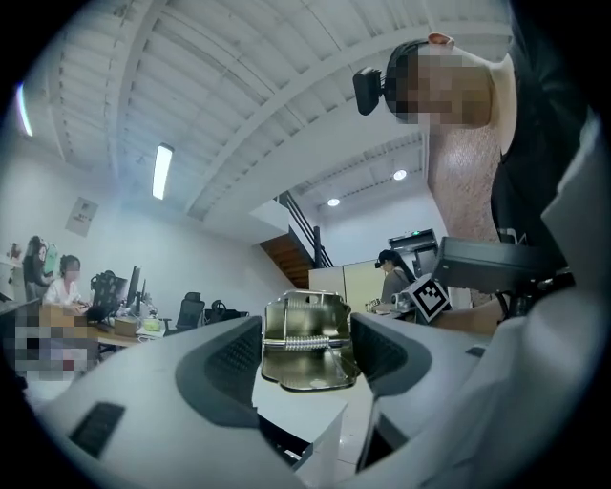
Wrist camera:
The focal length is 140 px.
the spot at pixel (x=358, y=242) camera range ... 866 centimeters.
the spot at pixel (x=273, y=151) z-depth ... 212 centimeters.
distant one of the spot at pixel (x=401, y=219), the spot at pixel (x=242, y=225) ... The spot at pixel (x=401, y=219).
